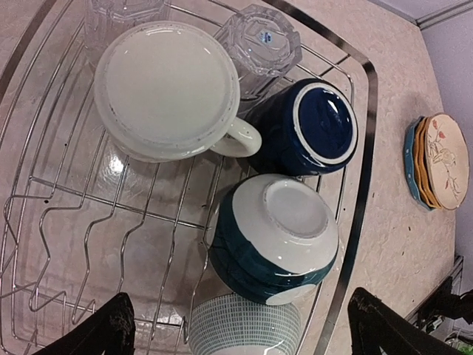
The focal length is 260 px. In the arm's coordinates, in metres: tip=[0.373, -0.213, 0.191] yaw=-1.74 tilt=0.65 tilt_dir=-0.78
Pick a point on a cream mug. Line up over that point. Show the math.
Cream mug: at (166, 86)
Where the gripper would land: (169, 239)
Offset right in the image ≈ -0.019 m
Offset up in the image ≈ 0.115 m
Image right, in the arm's axes = (cos(yaw), sin(yaw)) = (cos(-1.74), sin(-1.74)) = (-0.168, -0.986)
Image up, in the arm's axes = (-sin(yaw), cos(yaw)) = (0.986, -0.168)
Move = offset right × image right + offset up × image up = -0.019 × (-0.168, -0.986) + 0.115 × (0.986, -0.168) = (0.117, -0.001) m
Goal = tip + move = (0.373, -0.213) + (0.117, -0.001) = (0.490, -0.214) m
Length of the move = √(0.117² + (-0.001)²) = 0.117 m
Lined up before the move (within 0.02 m)? 0.117 ≥ 0.02, so no
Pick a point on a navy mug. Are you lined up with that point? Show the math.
Navy mug: at (306, 123)
Where the gripper would land: (169, 239)
Offset right in the image ≈ 0.088 m
Offset up in the image ≈ 0.098 m
Image right, in the arm's axes = (cos(yaw), sin(yaw)) = (cos(-1.74), sin(-1.74)) = (-0.168, -0.986)
Image up, in the arm's axes = (-sin(yaw), cos(yaw)) = (0.986, -0.168)
Move = offset right × image right + offset up × image up = 0.088 × (-0.168, -0.986) + 0.098 × (0.986, -0.168) = (0.082, -0.103) m
Goal = tip + move = (0.373, -0.213) + (0.082, -0.103) = (0.455, -0.316) m
Length of the move = √(0.082² + (-0.103)²) = 0.132 m
Lined up (within 0.02 m)? 0.132 ≥ 0.02, so no
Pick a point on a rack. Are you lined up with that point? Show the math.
Rack: at (102, 223)
Where the gripper would land: (169, 239)
Offset right in the image ≈ -0.070 m
Offset up in the image ≈ 0.017 m
Image right, in the arm's axes = (cos(yaw), sin(yaw)) = (cos(-1.74), sin(-1.74)) = (-0.168, -0.986)
Image up, in the arm's axes = (-sin(yaw), cos(yaw)) = (0.986, -0.168)
Move = offset right × image right + offset up × image up = -0.070 × (-0.168, -0.986) + 0.017 × (0.986, -0.168) = (0.029, 0.066) m
Goal = tip + move = (0.373, -0.213) + (0.029, 0.066) = (0.402, -0.147) m
Length of the move = √(0.029² + 0.066²) = 0.072 m
Lined up (within 0.02 m)? 0.072 ≥ 0.02, so no
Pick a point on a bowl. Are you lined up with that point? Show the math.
Bowl: at (230, 325)
Where the gripper would land: (169, 239)
Offset right in the image ≈ 0.029 m
Offset up in the image ≈ -0.058 m
Image right, in the arm's axes = (cos(yaw), sin(yaw)) = (cos(-1.74), sin(-1.74)) = (-0.168, -0.986)
Image up, in the arm's axes = (-sin(yaw), cos(yaw)) = (0.986, -0.168)
Move = offset right × image right + offset up × image up = 0.029 × (-0.168, -0.986) + (-0.058) × (0.986, -0.168) = (-0.062, -0.019) m
Goal = tip + move = (0.373, -0.213) + (-0.062, -0.019) = (0.311, -0.232) m
Length of the move = √((-0.062)² + (-0.019)²) = 0.065 m
Lined up (within 0.02 m)? 0.065 ≥ 0.02, so no
